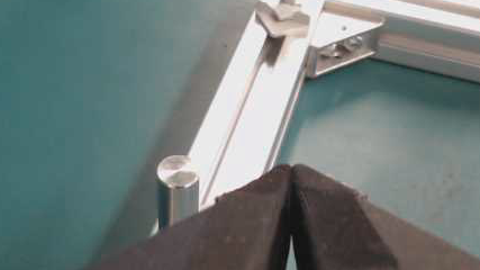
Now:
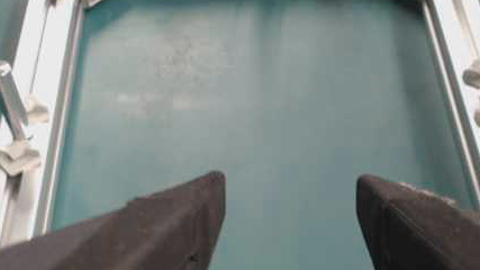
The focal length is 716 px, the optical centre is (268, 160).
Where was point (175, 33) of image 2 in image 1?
[433, 148]
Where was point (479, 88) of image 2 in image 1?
out of view
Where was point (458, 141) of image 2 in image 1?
out of view
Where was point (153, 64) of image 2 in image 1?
[392, 190]
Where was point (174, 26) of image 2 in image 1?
[432, 137]
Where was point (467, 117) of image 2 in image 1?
out of view
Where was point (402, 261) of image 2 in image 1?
on the gripper
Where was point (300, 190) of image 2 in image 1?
out of view
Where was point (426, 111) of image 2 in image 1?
out of view
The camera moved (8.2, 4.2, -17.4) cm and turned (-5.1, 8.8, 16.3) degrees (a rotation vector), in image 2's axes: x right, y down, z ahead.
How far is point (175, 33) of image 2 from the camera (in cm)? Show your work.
In image 1: (433, 148)
Lens distortion: small
With the camera's turn undone = (433, 148) rotated by (5.1, -8.8, -16.3) degrees = (304, 56)
Disparity in x = 304 - 175 = 129 px
Pixels from centre = 304 - 268 = 36 px
Depth = (focal length * move right - pixels from centre * move ahead) / disparity = (716 * 8.2 - 36 * (-17.4)) / 129 = (5871.2 - (-626.4)) / 129 = 6497.6 / 129 = 50.4 cm
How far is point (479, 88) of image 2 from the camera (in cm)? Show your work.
In image 1: out of view, so can't triangulate
Depth by eye: about 43.9 cm
